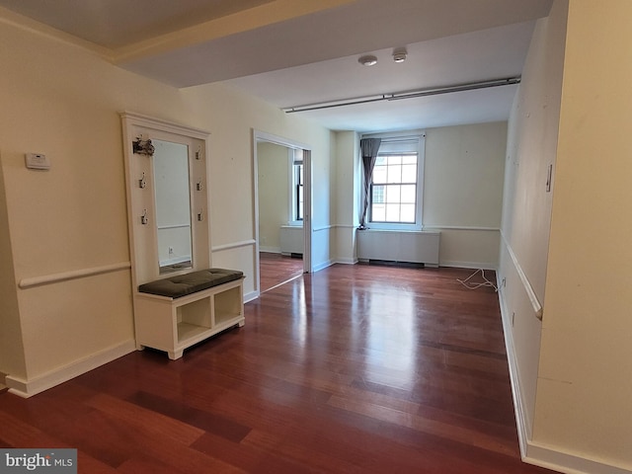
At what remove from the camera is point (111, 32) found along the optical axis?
7.73ft

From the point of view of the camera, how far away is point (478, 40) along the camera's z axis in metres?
2.68

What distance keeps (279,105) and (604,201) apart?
13.0 feet

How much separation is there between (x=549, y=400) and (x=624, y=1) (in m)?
1.74

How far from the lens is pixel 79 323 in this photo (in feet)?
8.25

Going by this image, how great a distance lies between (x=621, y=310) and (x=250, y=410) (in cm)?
199

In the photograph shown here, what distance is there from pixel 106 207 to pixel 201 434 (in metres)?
1.87

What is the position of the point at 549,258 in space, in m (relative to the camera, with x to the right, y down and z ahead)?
(1.07, 0.10, 1.51)

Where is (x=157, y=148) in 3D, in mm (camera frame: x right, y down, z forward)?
(-1435, -800, 2994)

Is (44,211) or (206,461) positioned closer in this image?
(206,461)

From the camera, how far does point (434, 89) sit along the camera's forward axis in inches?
151

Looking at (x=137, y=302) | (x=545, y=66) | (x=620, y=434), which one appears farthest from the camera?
(x=137, y=302)

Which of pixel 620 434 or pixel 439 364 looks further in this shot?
pixel 439 364

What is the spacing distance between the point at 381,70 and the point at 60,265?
3238mm

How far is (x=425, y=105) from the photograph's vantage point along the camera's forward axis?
15.0ft

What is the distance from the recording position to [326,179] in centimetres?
632

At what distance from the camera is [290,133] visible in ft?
16.4

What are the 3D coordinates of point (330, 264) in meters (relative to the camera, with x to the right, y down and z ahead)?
(0.29, 0.55, 6.67)

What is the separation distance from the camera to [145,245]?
2.92 metres

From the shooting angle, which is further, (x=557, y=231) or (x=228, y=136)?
(x=228, y=136)

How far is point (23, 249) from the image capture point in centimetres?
218

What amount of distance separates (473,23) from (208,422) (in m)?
2.88

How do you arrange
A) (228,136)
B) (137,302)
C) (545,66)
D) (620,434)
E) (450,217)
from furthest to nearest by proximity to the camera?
(450,217)
(228,136)
(137,302)
(545,66)
(620,434)
